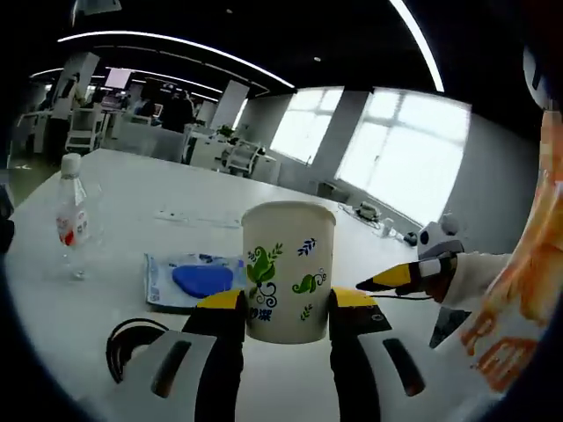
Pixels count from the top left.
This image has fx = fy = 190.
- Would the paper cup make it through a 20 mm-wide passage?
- no
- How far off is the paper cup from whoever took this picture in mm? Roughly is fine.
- 95 mm from the camera.
